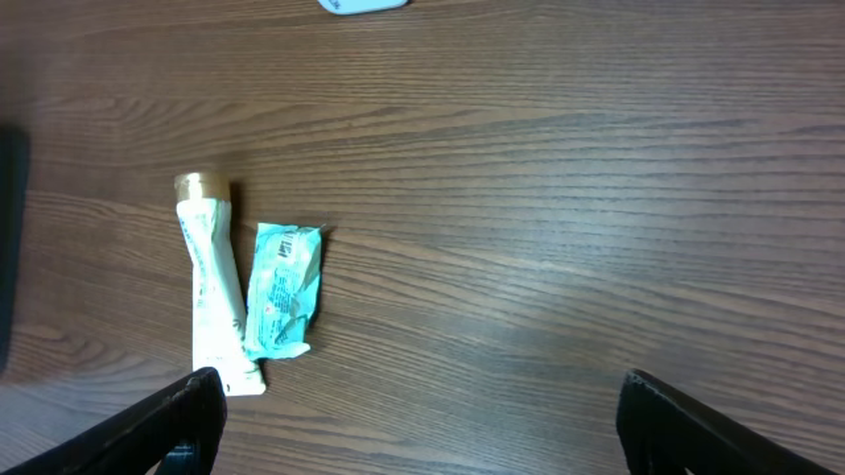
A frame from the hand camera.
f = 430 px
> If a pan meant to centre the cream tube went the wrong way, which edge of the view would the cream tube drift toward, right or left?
left
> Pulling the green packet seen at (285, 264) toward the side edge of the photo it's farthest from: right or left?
right
